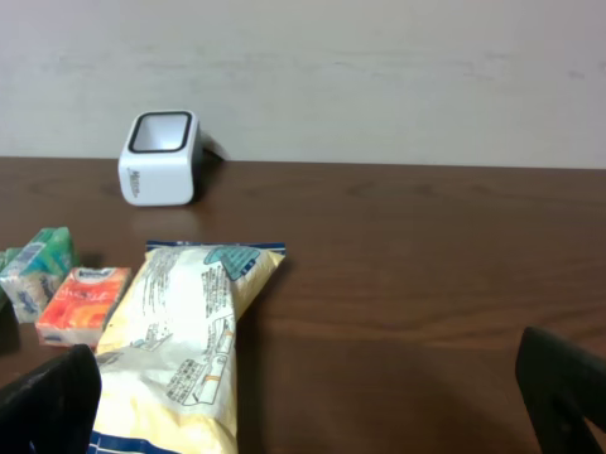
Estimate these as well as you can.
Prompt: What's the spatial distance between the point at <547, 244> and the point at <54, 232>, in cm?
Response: I'd say 47.9 centimeters.

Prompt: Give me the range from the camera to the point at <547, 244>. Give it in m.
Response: 0.425 meters from the camera.

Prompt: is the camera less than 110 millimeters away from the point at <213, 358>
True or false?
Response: false

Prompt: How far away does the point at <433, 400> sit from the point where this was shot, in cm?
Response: Approximately 27.2 centimeters.

